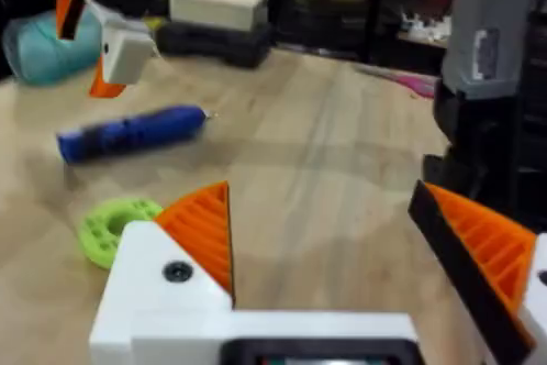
the thick bright-blue cylindrical screwdriver at 155,129 real width (mm): 44
the thick bright-blue cylindrical screwdriver at 155,129 overall length (mm): 203
